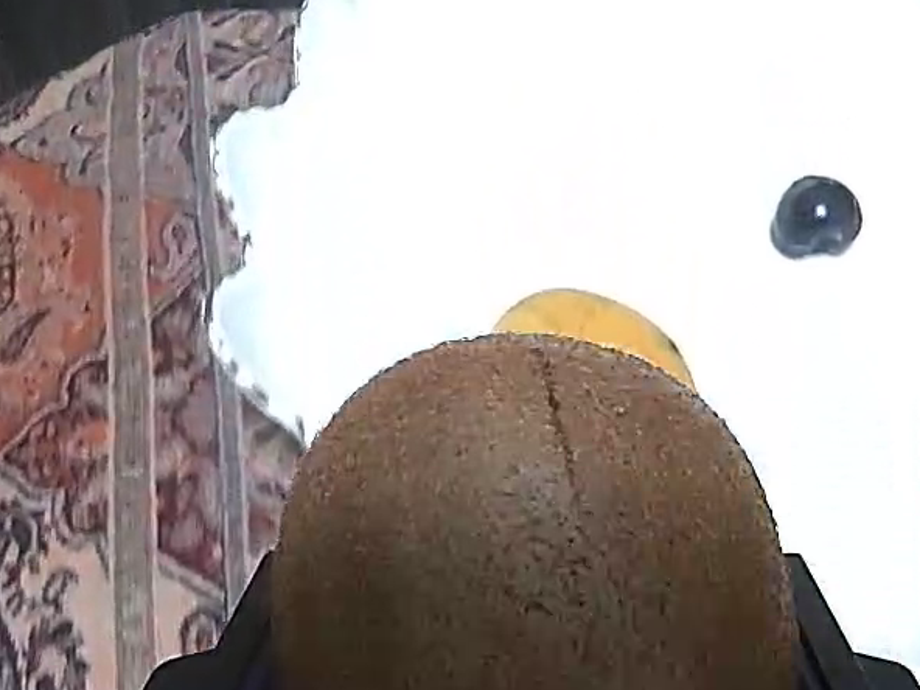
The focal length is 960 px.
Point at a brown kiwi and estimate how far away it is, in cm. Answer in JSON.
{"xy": [529, 566], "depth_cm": 8.2}
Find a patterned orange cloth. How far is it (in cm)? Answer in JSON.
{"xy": [11, 490], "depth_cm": 26.5}
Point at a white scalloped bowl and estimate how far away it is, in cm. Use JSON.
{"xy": [599, 97], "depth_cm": 33.5}
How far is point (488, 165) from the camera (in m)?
0.317
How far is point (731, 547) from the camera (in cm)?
8.9
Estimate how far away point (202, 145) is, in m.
0.349
